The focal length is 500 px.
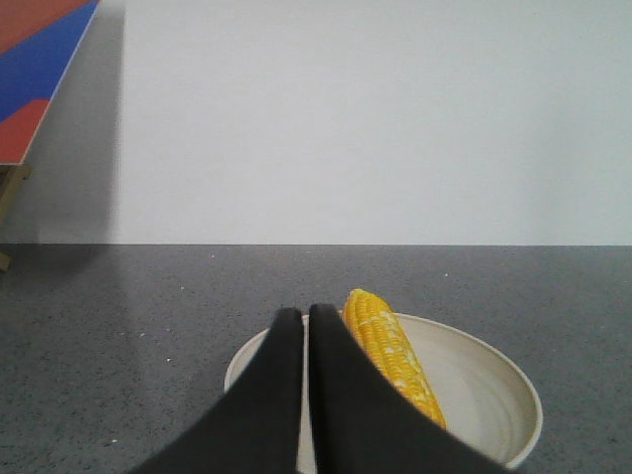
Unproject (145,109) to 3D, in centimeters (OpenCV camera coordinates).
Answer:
(-22.2, -16.7, 63.4)

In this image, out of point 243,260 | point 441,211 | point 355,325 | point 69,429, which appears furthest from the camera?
point 441,211

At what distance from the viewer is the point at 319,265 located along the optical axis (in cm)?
59.8

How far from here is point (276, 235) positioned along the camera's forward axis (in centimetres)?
68.5

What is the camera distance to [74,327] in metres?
0.45

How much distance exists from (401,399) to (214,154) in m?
0.61

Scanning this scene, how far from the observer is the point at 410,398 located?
27.7 cm

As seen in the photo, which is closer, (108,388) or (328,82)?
(108,388)

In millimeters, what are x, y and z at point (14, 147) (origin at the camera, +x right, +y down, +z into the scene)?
(-308, -92, 498)

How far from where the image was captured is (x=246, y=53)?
0.61 metres

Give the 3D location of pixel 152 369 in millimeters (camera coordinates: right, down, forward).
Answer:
(-124, 100, 377)

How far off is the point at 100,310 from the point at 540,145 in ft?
1.89

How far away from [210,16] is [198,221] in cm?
26.6

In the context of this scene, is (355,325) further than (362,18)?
No

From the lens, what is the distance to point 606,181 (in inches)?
27.61

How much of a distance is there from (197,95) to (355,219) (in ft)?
0.89

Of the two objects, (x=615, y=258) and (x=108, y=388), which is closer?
(x=108, y=388)

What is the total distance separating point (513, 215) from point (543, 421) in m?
0.41

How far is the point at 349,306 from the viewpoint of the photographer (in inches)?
15.31

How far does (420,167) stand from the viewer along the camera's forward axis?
0.68 metres

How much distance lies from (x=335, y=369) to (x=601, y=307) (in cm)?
53.8

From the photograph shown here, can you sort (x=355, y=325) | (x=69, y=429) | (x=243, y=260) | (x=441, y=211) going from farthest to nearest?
(x=441, y=211) → (x=243, y=260) → (x=355, y=325) → (x=69, y=429)

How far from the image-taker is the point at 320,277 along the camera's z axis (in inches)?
22.33
